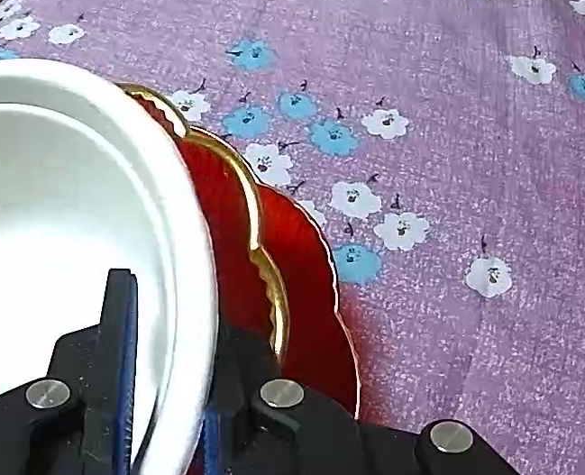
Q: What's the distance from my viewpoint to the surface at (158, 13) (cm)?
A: 29.2 cm
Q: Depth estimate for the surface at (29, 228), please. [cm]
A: 14.8 cm
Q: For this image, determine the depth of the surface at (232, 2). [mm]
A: 296 mm
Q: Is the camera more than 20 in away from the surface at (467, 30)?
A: no
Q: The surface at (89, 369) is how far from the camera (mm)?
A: 84 mm
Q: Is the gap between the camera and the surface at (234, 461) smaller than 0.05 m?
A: no
